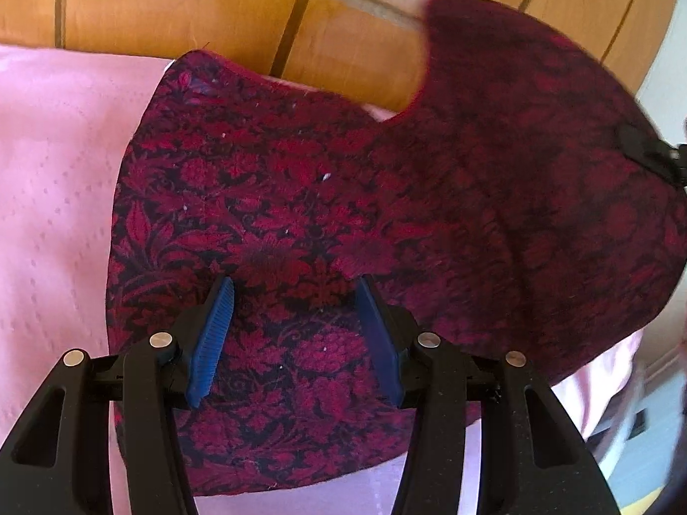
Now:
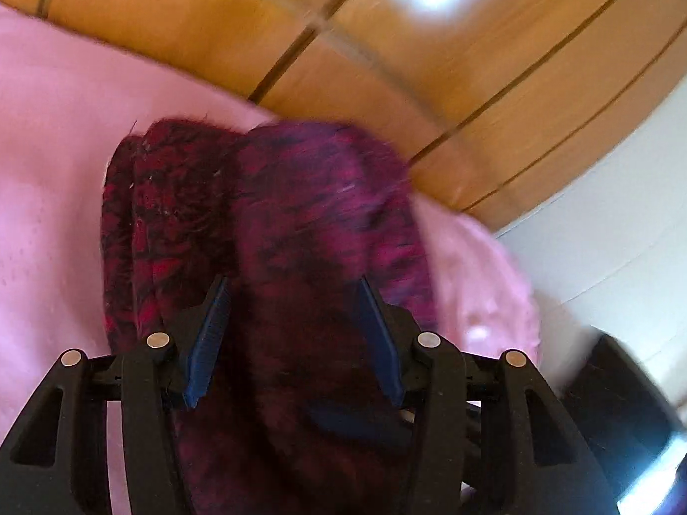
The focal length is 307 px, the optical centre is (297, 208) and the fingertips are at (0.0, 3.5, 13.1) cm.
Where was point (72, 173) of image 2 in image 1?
[90, 137]
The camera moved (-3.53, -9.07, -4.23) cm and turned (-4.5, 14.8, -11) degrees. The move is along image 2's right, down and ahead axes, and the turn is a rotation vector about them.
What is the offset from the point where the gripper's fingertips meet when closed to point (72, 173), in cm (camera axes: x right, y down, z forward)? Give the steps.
In image 1: (90, 137)
Lens distortion: too large to triangulate
Estimated depth: about 20.3 cm
Right of the camera: about -18.6 cm
Down from the camera: about -2.9 cm
Offset = (right, down, depth) - fingertips = (-18.6, -2.9, 20.3) - (0.0, 3.5, 13.1) = (-18.6, -6.4, 7.2) cm
Between the fingers? no
